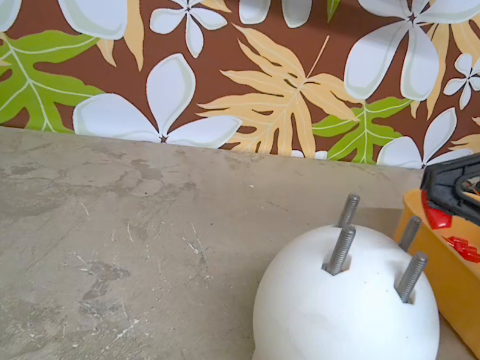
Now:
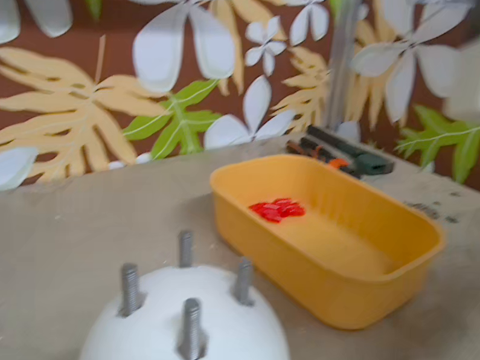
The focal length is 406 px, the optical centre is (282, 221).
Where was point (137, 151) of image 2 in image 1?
[317, 147]
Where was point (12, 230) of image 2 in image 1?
[218, 186]
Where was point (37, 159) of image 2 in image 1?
[239, 129]
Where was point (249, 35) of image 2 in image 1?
[457, 65]
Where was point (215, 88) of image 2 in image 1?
[406, 108]
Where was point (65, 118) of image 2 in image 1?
[273, 100]
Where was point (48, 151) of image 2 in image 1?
[250, 125]
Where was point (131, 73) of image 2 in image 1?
[339, 76]
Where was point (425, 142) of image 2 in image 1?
out of view
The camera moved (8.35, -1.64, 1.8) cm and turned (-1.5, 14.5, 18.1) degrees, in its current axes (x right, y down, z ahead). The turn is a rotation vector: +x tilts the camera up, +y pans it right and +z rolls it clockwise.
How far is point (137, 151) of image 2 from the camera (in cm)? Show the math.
Same point in image 1: (317, 147)
Lens distortion: small, but non-square pixels can throw off triangulation
Depth ≈ 66.3 cm
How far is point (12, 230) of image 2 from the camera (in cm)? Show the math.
Same point in image 1: (218, 186)
Lens distortion: small
Corrected for the turn = (218, 186) rotated by (1.5, -14.5, -18.1) degrees = (97, 213)
Shift in x = 97 − 12 = 85 px
Pixels from centre = 97 − 282 = -185 px
Depth = (focal length × move right − pixels from centre × move ahead) / shift = (406 × 8.35 − (-185) × 1.8) / 85 = (3390.1 − (-333)) / 85 = 3723.1 / 85 = 43.8 cm
